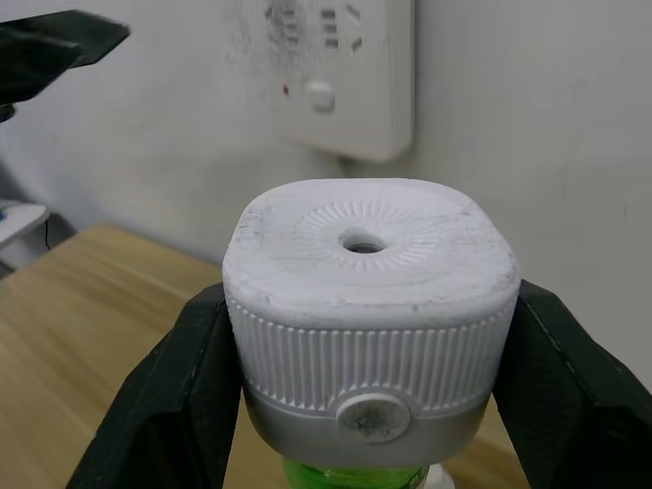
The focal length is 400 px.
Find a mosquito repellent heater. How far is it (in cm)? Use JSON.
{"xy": [368, 306], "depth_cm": 6.1}
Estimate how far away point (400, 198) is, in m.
0.098
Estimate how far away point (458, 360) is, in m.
0.066
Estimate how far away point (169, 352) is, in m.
0.068
